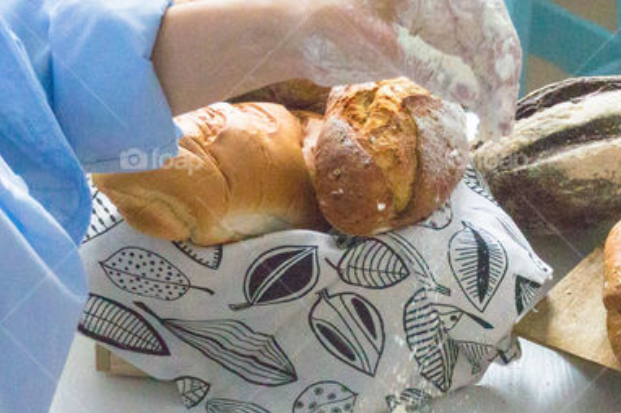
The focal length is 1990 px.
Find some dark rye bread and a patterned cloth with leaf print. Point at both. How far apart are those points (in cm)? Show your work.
Dark rye bread: pixel (603, 145), depth ≈ 165.0 cm
Patterned cloth with leaf print: pixel (314, 313), depth ≈ 151.1 cm
Gap in the image plane ≈ 27.4 cm
Depth gap = 165.0 - 151.1 = 13.9 cm
Straight-line distance = sqrt(gap in the image plane^2 + depth gap^2) = sqrt(27.4^2 + 13.9^2) = 30.7 cm
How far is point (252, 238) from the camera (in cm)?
150.9
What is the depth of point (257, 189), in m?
1.491
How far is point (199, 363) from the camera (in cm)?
151.8
